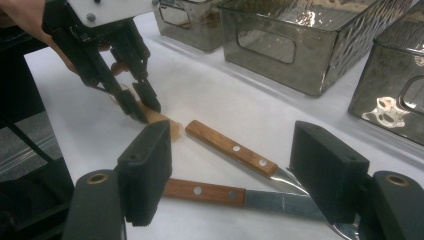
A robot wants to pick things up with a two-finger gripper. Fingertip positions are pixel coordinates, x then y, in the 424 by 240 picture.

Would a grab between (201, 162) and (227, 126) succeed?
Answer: Yes

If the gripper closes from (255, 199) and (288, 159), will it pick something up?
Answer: No

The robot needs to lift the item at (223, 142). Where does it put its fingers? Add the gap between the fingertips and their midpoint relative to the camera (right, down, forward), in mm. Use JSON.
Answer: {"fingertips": [[216, 164], [239, 137]], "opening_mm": 38, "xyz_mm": [16, 29, 204]}

